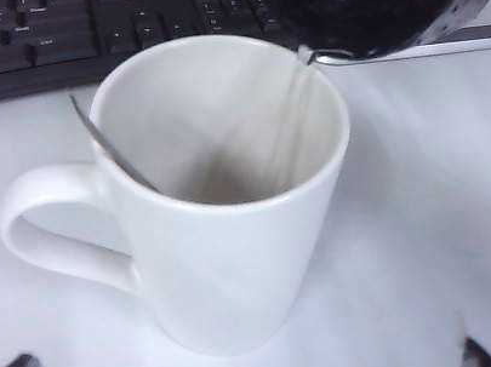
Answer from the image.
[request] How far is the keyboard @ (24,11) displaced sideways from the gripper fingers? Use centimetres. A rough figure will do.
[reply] left: 17
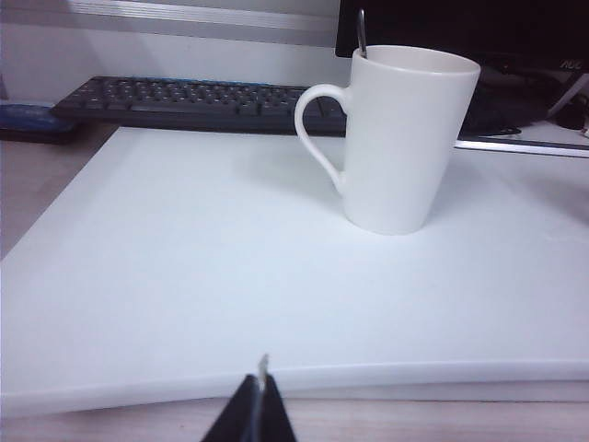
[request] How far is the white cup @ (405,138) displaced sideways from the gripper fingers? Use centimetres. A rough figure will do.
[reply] right: 8
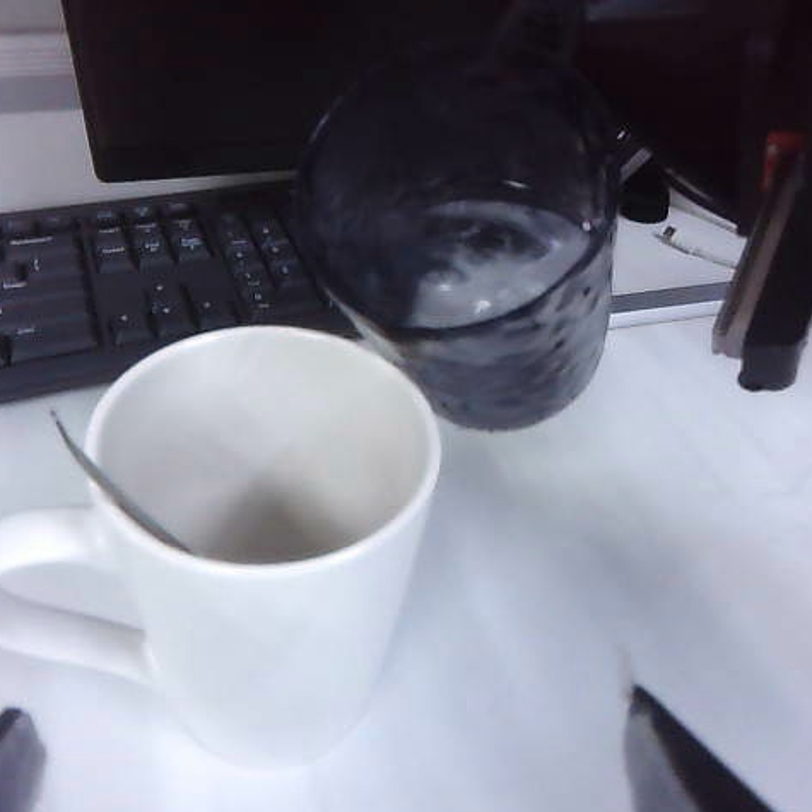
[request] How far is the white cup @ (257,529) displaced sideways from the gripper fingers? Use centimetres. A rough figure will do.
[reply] left: 4
